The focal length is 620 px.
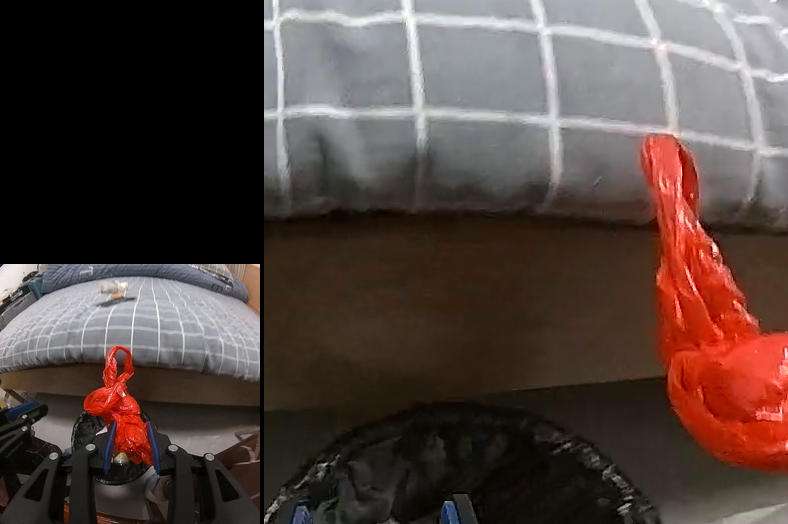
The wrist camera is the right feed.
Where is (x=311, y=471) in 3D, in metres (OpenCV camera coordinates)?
(-0.127, 0.125, 0.338)

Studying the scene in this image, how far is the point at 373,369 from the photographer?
0.348m

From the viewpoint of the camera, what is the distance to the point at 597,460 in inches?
15.53

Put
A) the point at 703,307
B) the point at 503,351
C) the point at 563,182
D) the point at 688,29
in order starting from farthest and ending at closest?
the point at 503,351 > the point at 688,29 > the point at 563,182 > the point at 703,307

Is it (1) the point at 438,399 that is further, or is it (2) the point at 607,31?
(1) the point at 438,399

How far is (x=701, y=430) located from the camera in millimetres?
148

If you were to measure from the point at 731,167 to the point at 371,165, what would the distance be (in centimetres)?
14.9

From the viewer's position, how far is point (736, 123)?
0.251 metres

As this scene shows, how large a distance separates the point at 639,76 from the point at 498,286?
13.1 cm

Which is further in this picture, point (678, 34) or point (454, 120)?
point (678, 34)

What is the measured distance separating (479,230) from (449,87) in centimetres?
8.3

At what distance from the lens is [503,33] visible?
0.215m

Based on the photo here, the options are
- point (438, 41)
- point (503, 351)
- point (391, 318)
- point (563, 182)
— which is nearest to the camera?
point (438, 41)

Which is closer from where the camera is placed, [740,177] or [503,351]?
[740,177]

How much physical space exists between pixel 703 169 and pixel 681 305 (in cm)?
8.7

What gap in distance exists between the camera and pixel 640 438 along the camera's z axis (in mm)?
704

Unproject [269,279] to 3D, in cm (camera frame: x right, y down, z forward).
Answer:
(-11.5, 0.6, 26.1)

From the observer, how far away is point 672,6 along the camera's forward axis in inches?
9.99

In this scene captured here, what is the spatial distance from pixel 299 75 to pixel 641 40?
0.432 ft

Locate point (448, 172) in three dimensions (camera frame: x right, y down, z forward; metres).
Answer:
(-0.026, -0.031, 0.212)

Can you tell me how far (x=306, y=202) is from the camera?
205 millimetres

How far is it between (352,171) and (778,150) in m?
0.185

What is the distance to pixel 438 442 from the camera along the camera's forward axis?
399 millimetres
